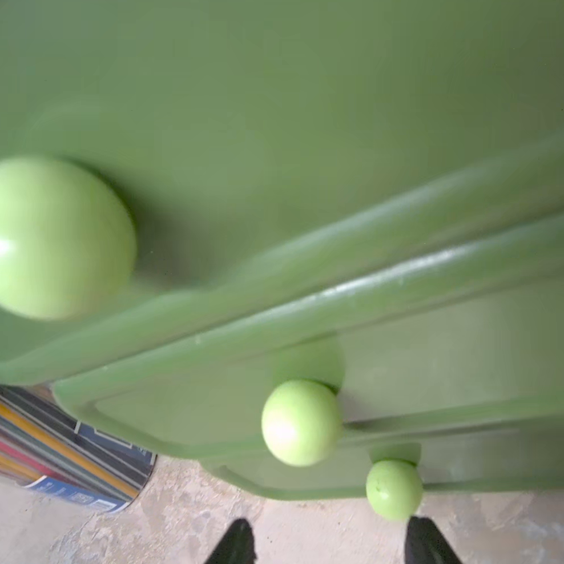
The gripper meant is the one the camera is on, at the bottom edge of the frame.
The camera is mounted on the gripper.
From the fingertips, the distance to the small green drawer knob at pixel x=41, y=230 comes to 3.4 in.
